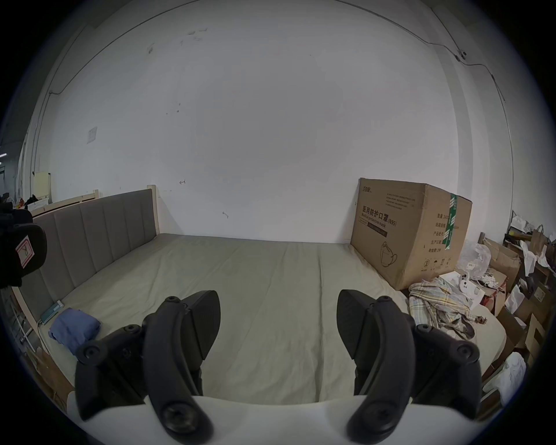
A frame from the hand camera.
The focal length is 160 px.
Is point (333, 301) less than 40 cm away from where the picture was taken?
No
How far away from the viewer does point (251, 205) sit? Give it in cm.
The camera is 108.1 cm from point (251, 205).
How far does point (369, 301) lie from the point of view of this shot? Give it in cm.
About 7.9 cm from the camera.
